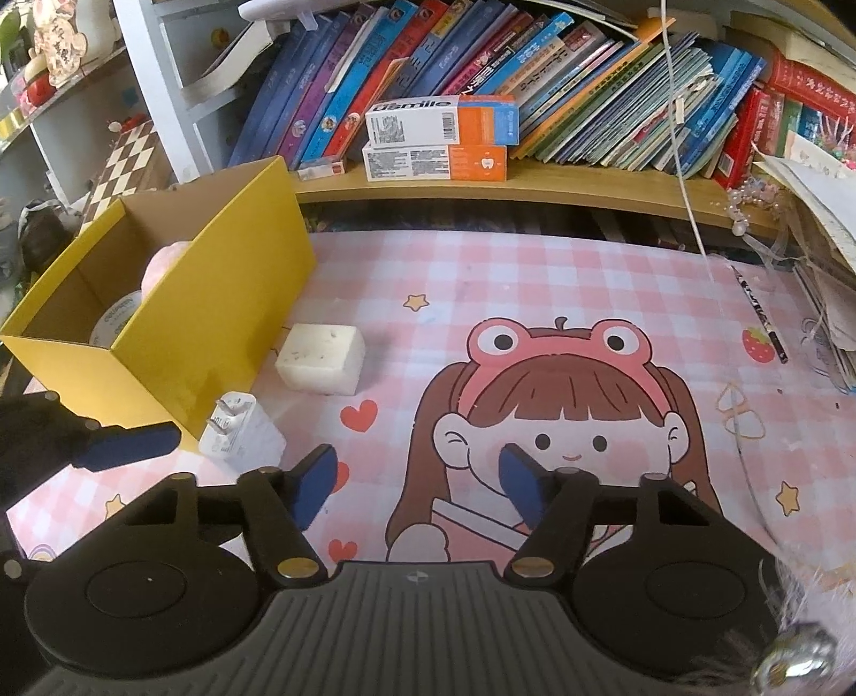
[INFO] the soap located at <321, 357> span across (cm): 6
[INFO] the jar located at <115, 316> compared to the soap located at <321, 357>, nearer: soap
